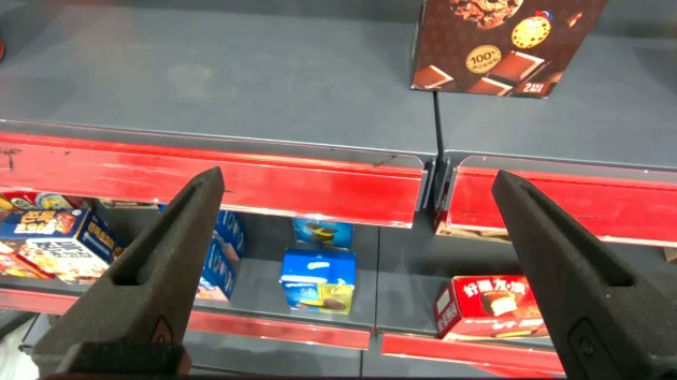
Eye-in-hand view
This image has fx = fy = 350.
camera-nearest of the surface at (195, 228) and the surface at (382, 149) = the surface at (195, 228)
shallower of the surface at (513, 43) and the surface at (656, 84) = the surface at (513, 43)
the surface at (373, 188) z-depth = 20.6 centimeters
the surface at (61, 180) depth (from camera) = 22.3 centimeters
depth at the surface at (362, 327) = 53.3 centimeters
